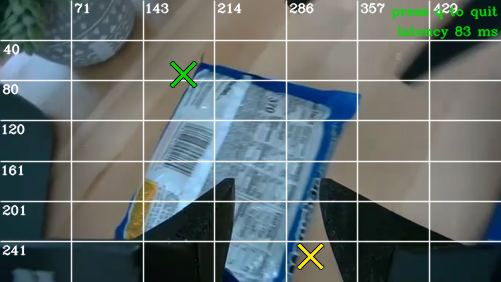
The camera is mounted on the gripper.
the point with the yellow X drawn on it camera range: 16.5 cm
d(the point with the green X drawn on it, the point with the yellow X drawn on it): 17.4 cm
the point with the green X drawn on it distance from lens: 21.8 cm
